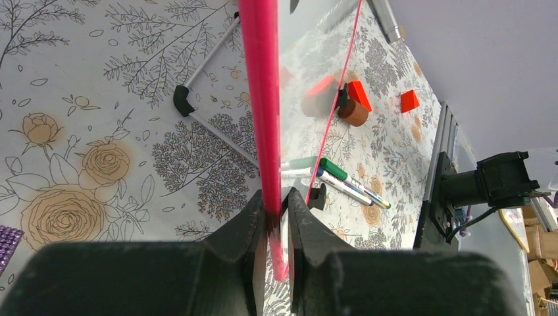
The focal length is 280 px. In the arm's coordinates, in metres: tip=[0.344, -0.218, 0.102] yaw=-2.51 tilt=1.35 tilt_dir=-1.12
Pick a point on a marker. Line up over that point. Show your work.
Marker: pixel (328, 166)
Going straight down, the gripper lands at: (200, 222)
Error right in the picture ≈ 0.140 m
Error up in the picture ≈ 0.080 m
Picture right, in the arm's axes = (cos(yaw), sin(yaw)) = (cos(-2.51), sin(-2.51)) = (-0.807, -0.590)
Picture up, in the arm's axes = (-sin(yaw), cos(yaw)) = (0.590, -0.807)
Move = error right × picture right + error up × picture up = 0.140 × (-0.807, -0.590) + 0.080 × (0.590, -0.807) = (-0.066, -0.147) m
Goal = tip + move = (0.344, -0.218) + (-0.066, -0.147) = (0.278, -0.365) m
Length of the move = √((-0.066)² + (-0.147)²) = 0.161 m
Lined up before the move (within 0.02 m)? 0.161 ≥ 0.02, so no
